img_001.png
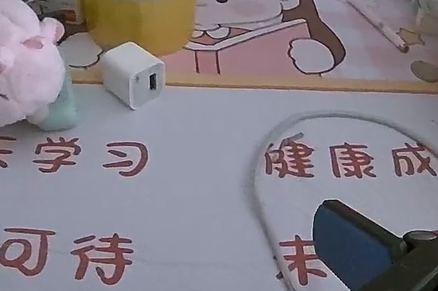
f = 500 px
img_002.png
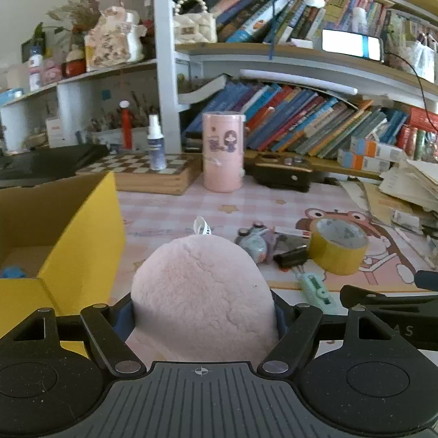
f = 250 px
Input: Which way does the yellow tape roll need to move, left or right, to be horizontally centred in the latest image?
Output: left
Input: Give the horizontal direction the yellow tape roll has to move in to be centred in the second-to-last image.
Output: right
